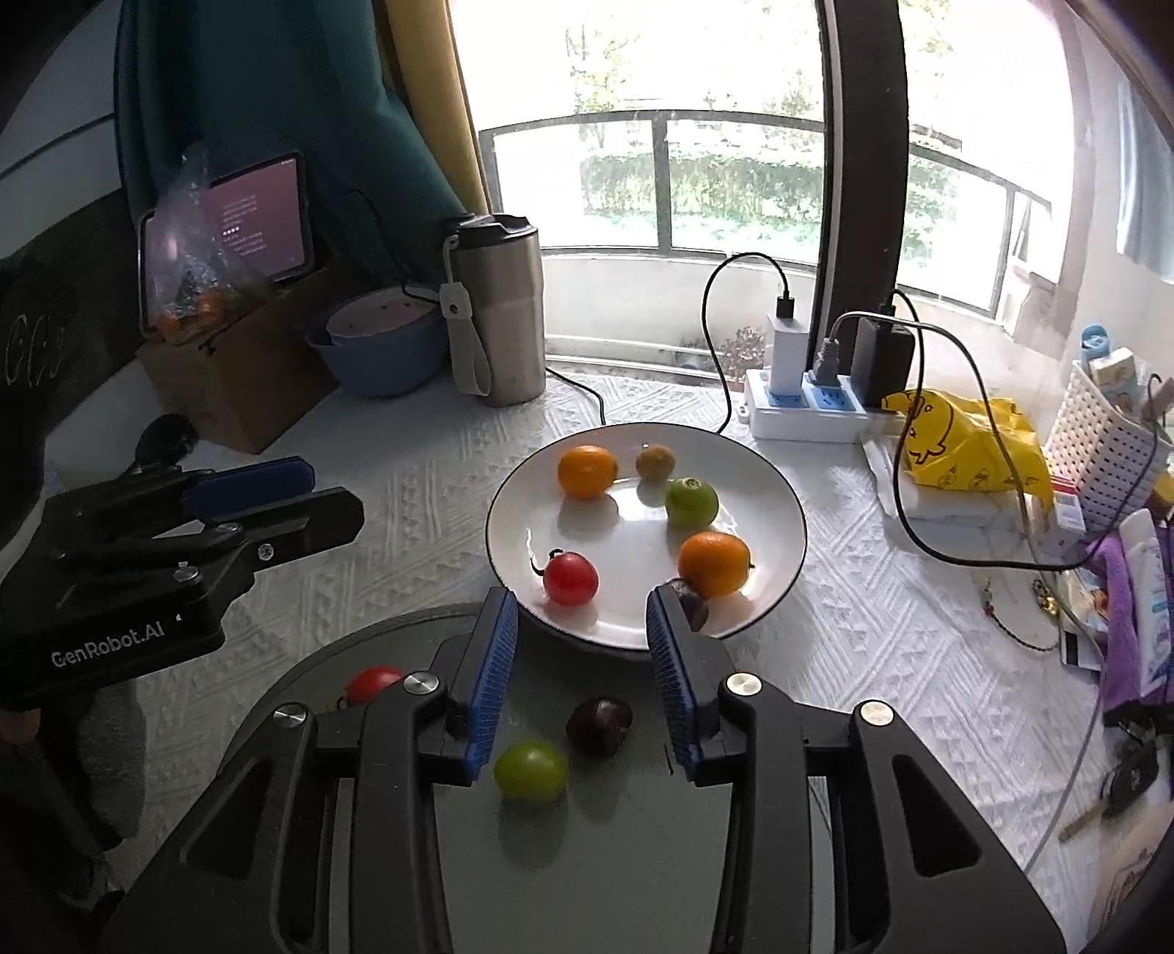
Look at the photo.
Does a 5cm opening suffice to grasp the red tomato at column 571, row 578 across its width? yes
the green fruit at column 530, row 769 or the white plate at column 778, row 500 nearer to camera That's the green fruit.
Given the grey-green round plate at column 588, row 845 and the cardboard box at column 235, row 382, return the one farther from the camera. The cardboard box, I'd say.
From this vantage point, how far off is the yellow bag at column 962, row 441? Maybe 21.3cm.
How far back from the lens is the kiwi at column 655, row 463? Its depth is about 29.1cm.
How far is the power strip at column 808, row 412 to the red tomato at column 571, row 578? Around 22.8cm.
